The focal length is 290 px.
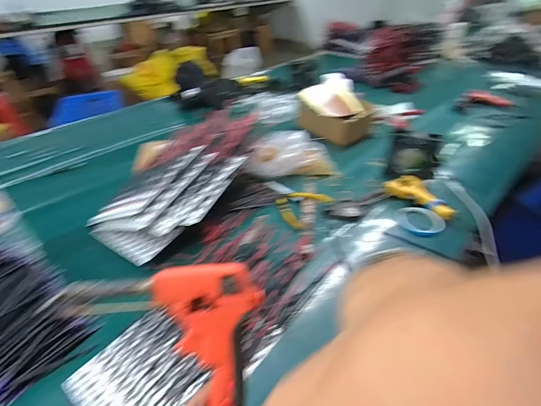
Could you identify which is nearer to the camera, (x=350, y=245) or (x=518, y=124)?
(x=350, y=245)

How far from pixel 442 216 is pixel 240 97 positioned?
86.1 cm

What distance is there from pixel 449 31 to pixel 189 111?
1.468 meters

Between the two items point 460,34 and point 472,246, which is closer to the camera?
point 472,246

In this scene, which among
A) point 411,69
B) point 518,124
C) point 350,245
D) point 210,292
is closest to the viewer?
point 210,292

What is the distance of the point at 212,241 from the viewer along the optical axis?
619 millimetres

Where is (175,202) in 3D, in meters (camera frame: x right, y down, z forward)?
(-0.185, 0.000, 0.571)

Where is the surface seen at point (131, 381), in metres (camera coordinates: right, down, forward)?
(-0.194, 0.249, 0.411)

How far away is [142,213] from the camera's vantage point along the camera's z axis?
55.8 cm

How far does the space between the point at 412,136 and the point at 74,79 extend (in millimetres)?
2627

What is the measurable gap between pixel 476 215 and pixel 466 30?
4.605ft

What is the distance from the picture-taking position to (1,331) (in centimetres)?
42.8

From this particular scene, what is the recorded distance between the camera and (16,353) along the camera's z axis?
1.382 feet

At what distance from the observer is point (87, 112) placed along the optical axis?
193.2 centimetres

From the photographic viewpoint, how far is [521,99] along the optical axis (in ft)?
4.268

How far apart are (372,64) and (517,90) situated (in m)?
0.630

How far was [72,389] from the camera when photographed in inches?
15.87

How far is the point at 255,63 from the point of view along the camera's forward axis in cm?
248.4

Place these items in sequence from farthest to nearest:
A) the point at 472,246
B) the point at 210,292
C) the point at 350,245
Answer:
the point at 472,246
the point at 350,245
the point at 210,292

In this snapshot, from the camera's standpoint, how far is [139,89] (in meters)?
2.288

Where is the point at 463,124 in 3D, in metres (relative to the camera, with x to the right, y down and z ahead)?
(0.710, -0.290, 1.083)

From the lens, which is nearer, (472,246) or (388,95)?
(472,246)

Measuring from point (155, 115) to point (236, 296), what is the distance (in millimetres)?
1096
